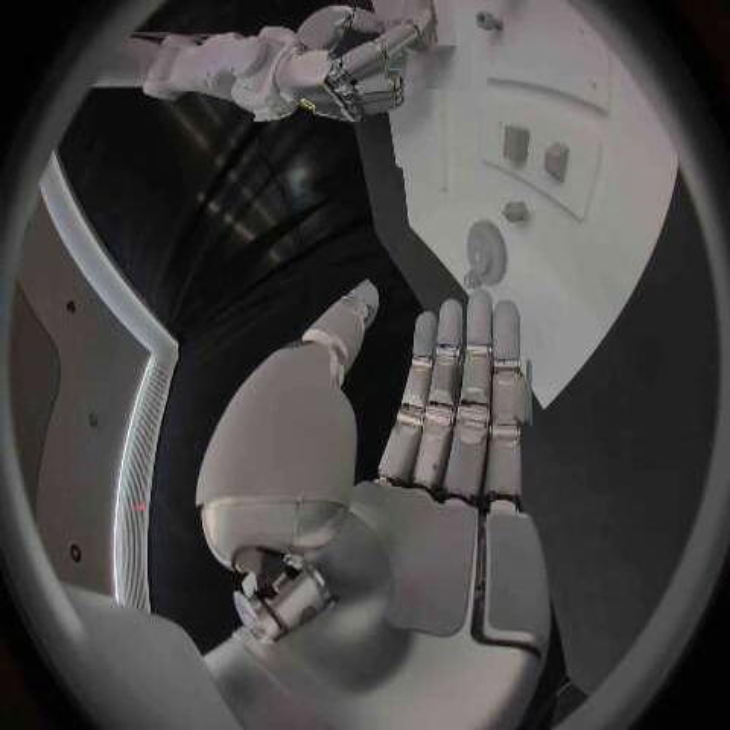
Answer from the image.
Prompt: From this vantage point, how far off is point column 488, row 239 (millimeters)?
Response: 168 millimeters

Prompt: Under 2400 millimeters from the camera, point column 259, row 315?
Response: yes

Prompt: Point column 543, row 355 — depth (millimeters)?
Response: 157 millimeters

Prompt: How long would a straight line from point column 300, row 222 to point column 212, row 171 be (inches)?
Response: 22.7 inches

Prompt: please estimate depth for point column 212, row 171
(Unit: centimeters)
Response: 73.9 centimeters

